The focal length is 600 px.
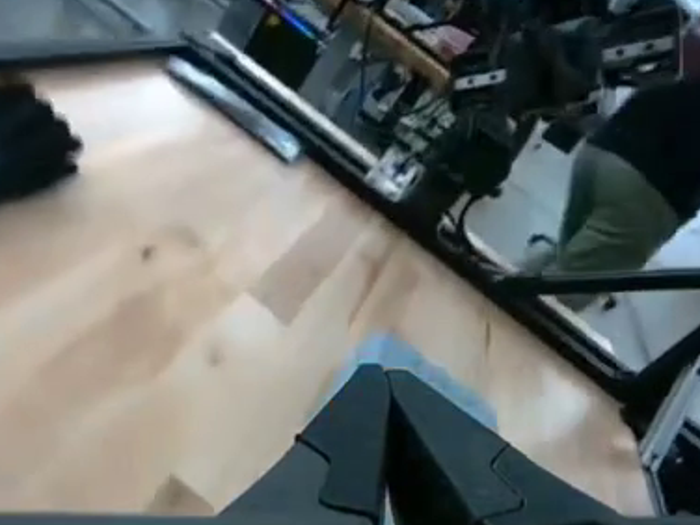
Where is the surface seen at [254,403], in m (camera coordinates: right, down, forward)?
(-0.063, 0.093, 0.390)

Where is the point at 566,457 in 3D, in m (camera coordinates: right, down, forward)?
(0.209, 0.189, 0.583)

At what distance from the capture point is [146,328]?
38.3cm

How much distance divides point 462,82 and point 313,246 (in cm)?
20.6

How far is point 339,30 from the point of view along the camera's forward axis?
2.50 meters

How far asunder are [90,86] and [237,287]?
0.27m

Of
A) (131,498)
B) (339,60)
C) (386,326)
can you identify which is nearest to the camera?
(131,498)

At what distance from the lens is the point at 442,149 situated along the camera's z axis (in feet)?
2.36

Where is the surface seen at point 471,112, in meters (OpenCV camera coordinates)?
(0.109, -0.134, 0.554)

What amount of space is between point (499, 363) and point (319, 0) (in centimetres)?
218.6

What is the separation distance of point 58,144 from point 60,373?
186 millimetres

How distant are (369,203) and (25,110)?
43.5 centimetres

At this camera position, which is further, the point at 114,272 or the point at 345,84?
the point at 345,84

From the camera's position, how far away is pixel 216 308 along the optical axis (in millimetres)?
441

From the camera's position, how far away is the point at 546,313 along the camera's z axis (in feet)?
2.62

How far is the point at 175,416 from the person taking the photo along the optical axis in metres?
0.34

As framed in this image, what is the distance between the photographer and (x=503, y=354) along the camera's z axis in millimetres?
673

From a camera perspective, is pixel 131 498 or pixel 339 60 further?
pixel 339 60

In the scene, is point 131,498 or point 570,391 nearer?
point 131,498

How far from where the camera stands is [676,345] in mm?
748

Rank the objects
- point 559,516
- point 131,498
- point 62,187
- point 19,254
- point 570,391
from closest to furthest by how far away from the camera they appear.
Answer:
1. point 559,516
2. point 131,498
3. point 19,254
4. point 62,187
5. point 570,391

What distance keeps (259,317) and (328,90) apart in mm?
2280

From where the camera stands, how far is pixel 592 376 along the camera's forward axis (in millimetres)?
775
